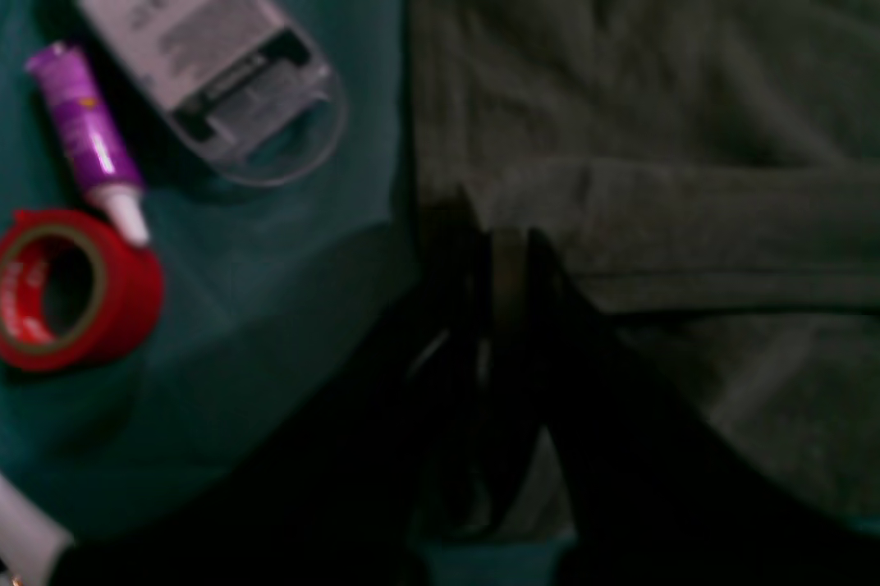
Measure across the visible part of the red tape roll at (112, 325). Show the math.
Actual span ≈ 4.5 cm
Edge pixels: (72, 211), (72, 365)
Span in the image = 365 − 211 = 154 px
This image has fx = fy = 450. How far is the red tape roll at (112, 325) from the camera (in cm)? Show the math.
Distance from the camera = focal length × actual span / span in the image = 450 × 4.5 / 154 = 13.1 cm
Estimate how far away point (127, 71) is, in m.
0.131
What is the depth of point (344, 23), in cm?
14.9
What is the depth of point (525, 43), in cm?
14.6
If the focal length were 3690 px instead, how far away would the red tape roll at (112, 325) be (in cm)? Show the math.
Distance from the camera = focal length × actual span / span in the image = 3690 × 4.5 / 154 = 107.8 cm
